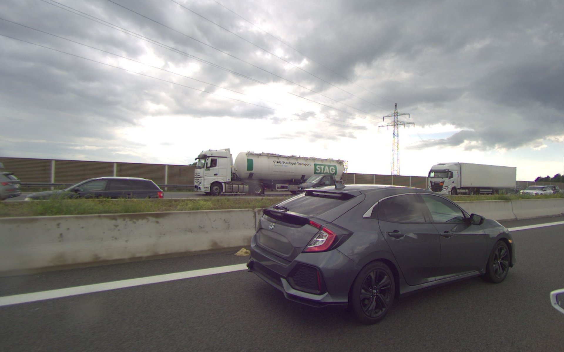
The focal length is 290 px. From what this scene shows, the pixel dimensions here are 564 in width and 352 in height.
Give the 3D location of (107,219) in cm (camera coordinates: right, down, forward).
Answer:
(-307, 69, 502)

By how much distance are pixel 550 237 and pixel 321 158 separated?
909 inches

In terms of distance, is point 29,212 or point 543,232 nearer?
point 29,212

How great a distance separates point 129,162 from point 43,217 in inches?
1139

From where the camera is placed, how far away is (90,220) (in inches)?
194

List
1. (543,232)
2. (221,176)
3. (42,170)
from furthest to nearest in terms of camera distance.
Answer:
(42,170)
(221,176)
(543,232)

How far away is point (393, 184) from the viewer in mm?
54608

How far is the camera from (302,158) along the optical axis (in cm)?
2898

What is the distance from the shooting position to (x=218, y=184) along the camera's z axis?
81.0ft

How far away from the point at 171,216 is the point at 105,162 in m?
32.3

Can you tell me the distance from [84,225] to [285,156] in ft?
77.6

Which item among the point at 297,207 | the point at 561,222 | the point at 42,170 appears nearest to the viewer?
the point at 297,207

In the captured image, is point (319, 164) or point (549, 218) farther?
point (319, 164)

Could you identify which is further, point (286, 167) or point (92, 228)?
point (286, 167)

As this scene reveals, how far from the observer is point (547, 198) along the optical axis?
14635 mm

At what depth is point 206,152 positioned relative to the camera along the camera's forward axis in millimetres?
25955

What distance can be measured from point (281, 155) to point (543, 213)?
63.6ft

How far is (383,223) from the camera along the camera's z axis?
10.5 feet

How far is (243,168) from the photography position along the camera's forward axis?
2672cm

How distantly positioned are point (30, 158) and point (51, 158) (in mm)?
1497

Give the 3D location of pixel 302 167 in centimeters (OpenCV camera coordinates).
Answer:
(177, -104, 2872)

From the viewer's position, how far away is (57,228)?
463cm

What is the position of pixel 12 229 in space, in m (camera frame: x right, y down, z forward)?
(-4.14, 0.76, 4.42)
